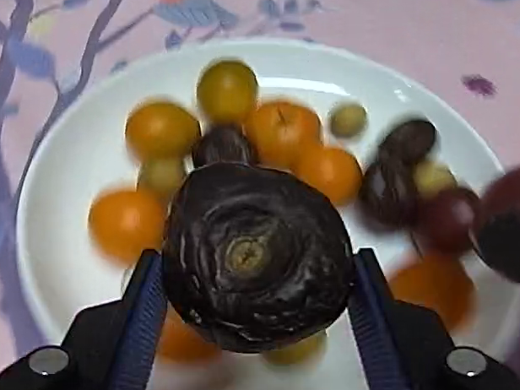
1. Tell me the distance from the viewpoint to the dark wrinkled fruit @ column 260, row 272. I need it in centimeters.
10.7 cm
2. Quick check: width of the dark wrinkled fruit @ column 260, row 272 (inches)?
1.7 in
